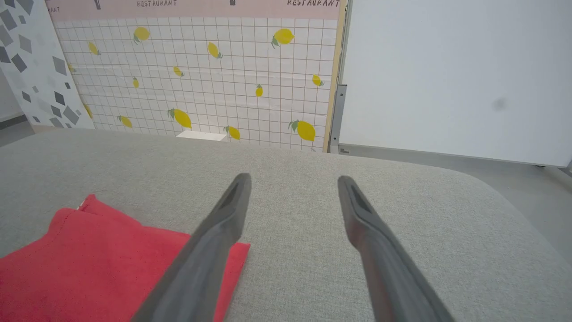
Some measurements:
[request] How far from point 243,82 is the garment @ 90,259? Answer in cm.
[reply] Approximately 82.0 centimetres.
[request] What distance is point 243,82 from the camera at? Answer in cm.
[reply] I'd estimate 91.2 centimetres.
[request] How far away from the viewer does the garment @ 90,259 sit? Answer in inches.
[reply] Close to 8.0 inches.
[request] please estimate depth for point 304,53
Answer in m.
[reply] The depth is 0.815 metres.
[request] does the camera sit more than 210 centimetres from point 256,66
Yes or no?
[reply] No
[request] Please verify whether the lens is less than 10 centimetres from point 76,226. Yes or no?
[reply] No
